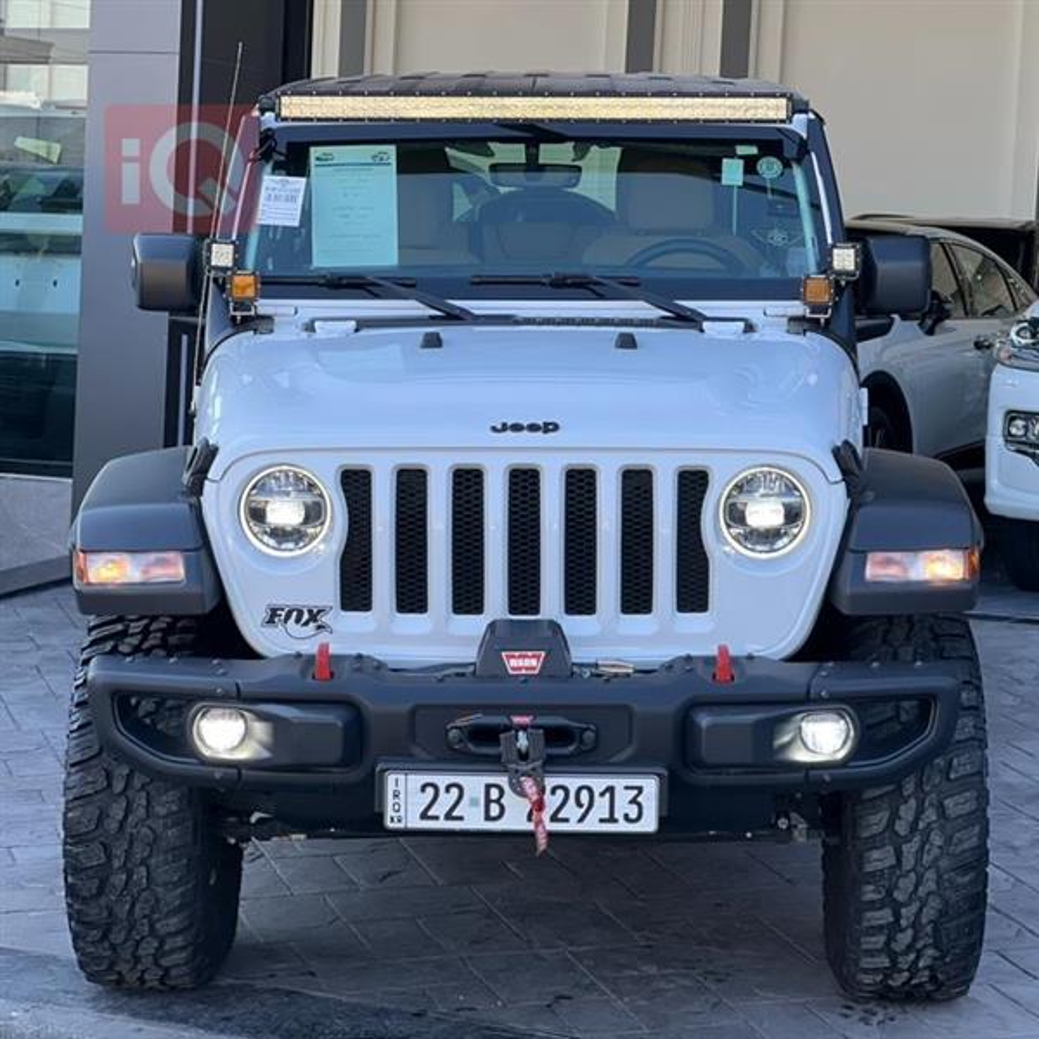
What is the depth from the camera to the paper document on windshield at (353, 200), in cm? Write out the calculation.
Opposite edges: (353, 145), (353, 269)
Real size across the view ≈ 31.5 cm
Size in pixels = 269 - 145 = 124 px
Focal length ≈ 2310 px
Depth = focal length · real size / size in pixels = 2310 · 31.5 / 124 = 586.8 cm
